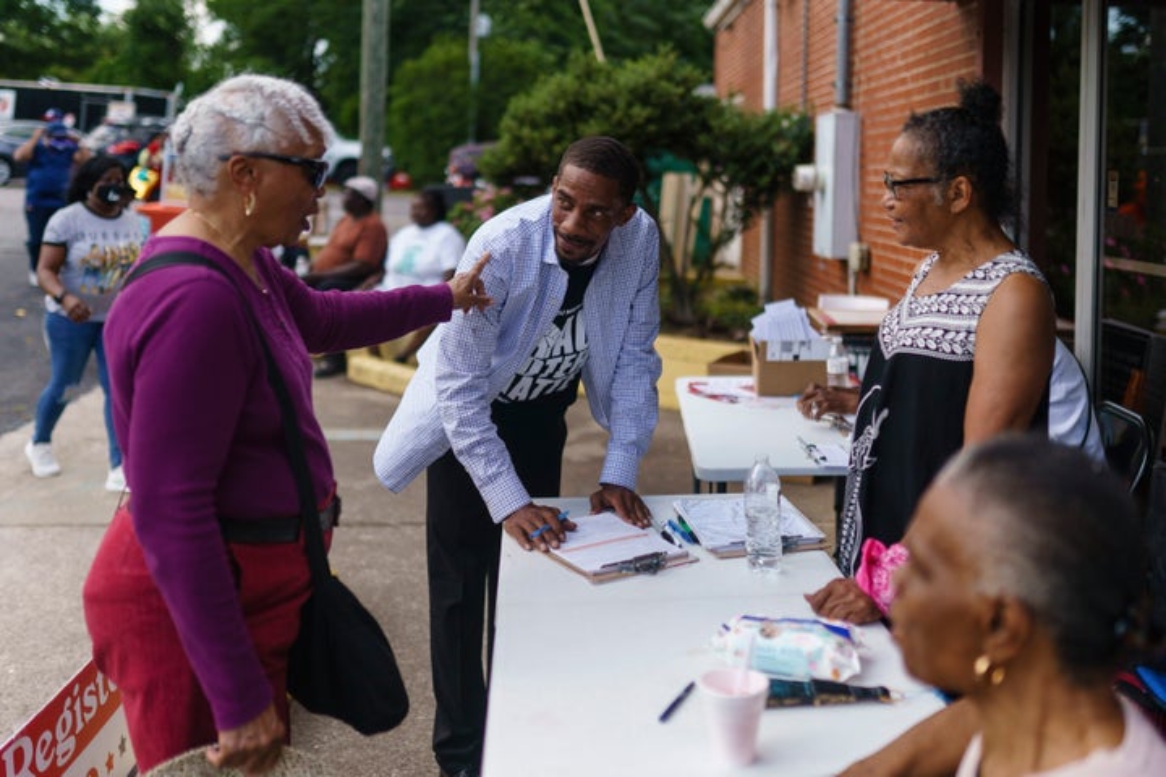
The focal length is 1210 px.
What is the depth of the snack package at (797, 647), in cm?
231.1
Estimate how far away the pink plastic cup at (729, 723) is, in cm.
194.8
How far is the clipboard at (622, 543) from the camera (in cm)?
289.8
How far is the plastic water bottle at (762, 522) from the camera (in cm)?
293.8
